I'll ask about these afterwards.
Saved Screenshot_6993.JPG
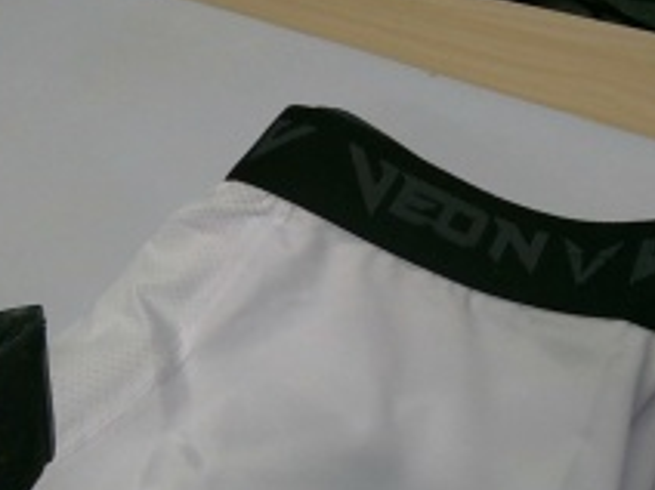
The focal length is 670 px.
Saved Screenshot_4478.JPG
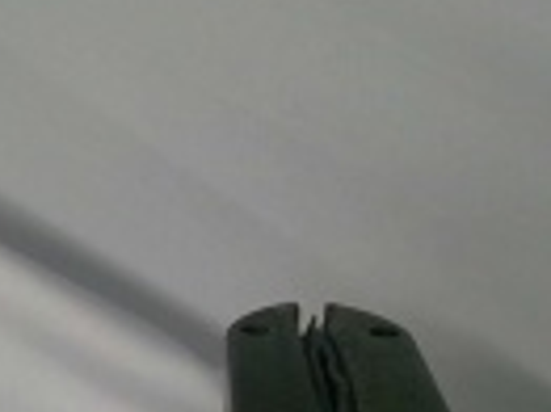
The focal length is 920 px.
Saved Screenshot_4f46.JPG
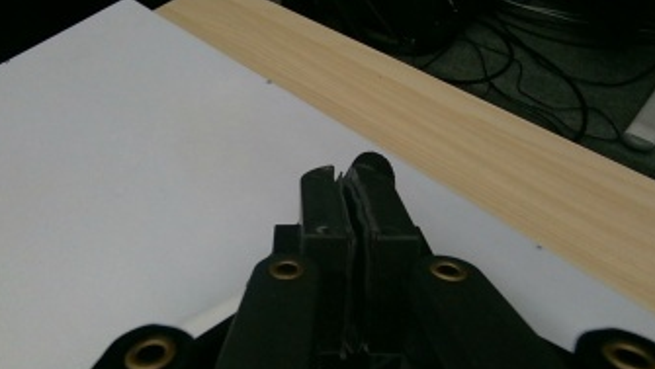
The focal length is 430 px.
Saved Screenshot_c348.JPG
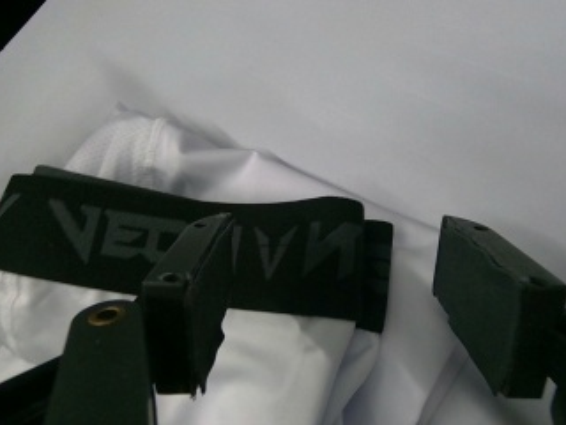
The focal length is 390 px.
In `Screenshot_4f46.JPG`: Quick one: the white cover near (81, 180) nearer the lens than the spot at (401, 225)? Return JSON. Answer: {"estimate": false}
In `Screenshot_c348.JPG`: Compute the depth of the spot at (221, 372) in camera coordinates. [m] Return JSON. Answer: {"estimate_m": 0.142}
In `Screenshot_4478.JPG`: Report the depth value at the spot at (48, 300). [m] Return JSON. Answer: {"estimate_m": 0.143}
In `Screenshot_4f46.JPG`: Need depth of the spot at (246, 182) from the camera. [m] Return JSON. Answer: {"estimate_m": 0.250}
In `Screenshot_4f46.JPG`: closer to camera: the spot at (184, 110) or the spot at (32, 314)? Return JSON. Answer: {"estimate": "spot at (32, 314)"}
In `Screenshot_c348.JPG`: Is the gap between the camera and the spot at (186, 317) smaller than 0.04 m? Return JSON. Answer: {"estimate": false}
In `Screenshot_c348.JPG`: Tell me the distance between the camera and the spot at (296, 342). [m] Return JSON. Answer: {"estimate_m": 0.131}
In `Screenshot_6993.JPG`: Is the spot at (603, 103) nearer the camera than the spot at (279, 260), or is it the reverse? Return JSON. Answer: {"estimate": "spot at (279, 260)"}
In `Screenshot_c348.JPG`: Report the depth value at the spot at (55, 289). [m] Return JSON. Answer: {"estimate_m": 0.155}
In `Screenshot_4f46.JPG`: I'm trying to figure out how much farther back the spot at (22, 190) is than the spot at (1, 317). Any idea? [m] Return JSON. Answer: {"estimate_m": 0.051}
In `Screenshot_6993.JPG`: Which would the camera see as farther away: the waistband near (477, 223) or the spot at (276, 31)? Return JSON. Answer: {"estimate": "spot at (276, 31)"}
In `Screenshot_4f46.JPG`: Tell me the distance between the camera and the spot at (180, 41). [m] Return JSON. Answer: {"estimate_m": 0.341}
